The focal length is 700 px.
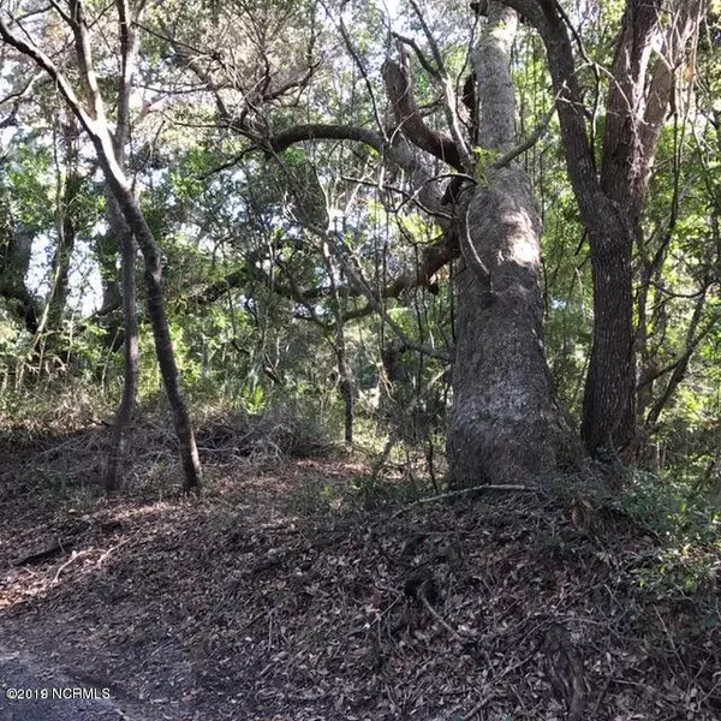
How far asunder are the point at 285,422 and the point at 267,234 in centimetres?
317

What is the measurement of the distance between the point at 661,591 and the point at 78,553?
5.29 meters

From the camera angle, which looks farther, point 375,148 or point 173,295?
point 173,295

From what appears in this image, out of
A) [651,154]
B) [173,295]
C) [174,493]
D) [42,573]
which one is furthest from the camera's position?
[173,295]

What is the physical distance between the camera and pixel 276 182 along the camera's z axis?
416 inches

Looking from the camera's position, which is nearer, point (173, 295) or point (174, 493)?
point (174, 493)

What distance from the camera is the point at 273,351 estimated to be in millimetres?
12109

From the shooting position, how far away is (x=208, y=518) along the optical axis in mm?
6871

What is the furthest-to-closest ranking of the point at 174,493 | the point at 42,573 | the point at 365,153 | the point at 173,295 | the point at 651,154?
the point at 173,295, the point at 365,153, the point at 174,493, the point at 42,573, the point at 651,154

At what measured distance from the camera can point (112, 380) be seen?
36.6ft

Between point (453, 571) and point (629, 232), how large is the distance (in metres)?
2.88

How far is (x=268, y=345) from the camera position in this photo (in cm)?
1212

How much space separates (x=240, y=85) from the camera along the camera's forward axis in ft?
29.1

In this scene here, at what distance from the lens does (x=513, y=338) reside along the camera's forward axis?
19.9 feet

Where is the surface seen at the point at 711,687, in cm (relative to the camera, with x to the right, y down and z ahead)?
(165, 153, 329)

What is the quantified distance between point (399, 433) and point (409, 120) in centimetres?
322

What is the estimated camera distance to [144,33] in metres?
9.88

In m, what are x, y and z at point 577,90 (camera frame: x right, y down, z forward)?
(1.72, -2.14, 5.57)

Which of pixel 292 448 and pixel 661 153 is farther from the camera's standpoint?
pixel 292 448

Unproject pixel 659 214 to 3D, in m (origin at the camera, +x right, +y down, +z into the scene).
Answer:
(3.05, -1.49, 7.17)

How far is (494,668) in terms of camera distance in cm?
380

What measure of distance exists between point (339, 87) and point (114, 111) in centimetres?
371

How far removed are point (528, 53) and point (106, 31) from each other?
641cm
